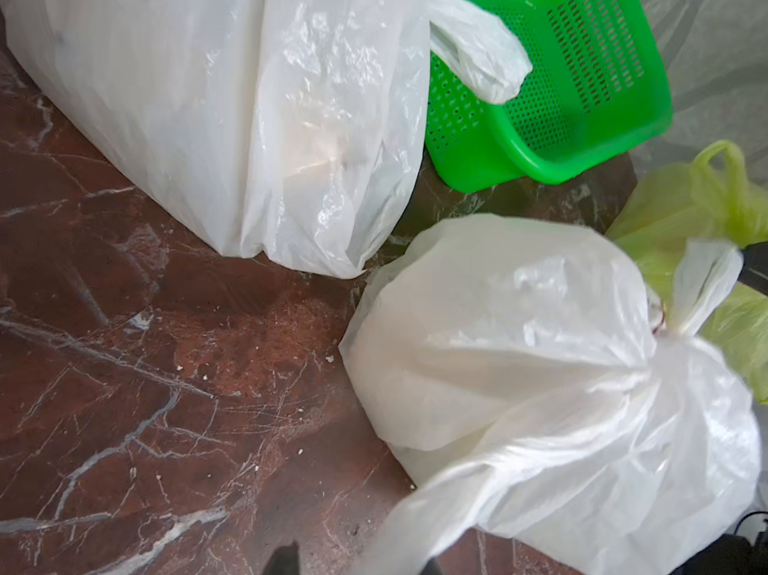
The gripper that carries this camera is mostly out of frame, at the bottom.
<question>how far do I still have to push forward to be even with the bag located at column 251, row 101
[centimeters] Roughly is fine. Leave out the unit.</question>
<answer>16</answer>
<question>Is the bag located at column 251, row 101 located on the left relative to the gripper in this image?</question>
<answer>yes</answer>
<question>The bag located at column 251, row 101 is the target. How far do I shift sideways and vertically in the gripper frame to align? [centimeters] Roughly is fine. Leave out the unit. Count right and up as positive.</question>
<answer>(-5, 10)</answer>
